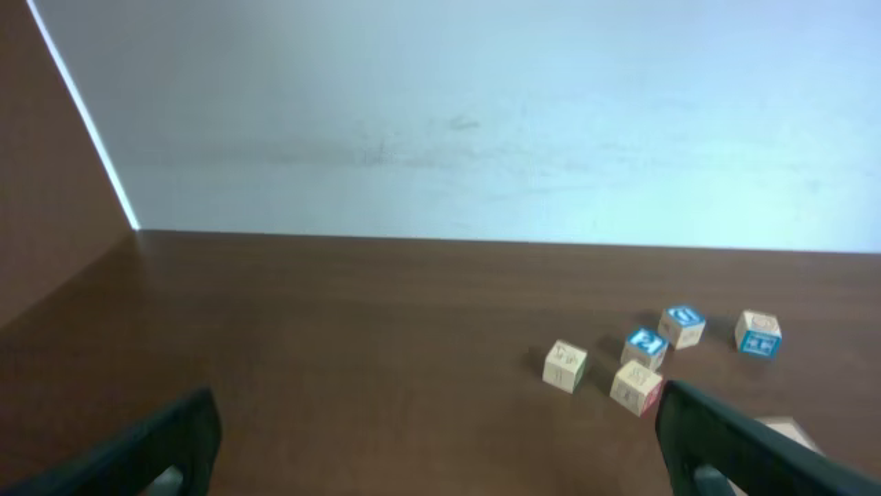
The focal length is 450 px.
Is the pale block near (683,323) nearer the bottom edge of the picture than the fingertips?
Nope.

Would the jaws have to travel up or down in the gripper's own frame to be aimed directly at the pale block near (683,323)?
Go down.

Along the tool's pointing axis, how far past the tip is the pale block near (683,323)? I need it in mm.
Looks like 307 mm.

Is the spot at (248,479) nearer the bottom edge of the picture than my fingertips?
Yep.

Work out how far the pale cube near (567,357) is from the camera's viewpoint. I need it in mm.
Approximately 423 mm.

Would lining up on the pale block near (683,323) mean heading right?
Yep.

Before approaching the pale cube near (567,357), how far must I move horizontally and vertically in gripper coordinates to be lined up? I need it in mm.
Go 120 mm to the right and 206 mm down.

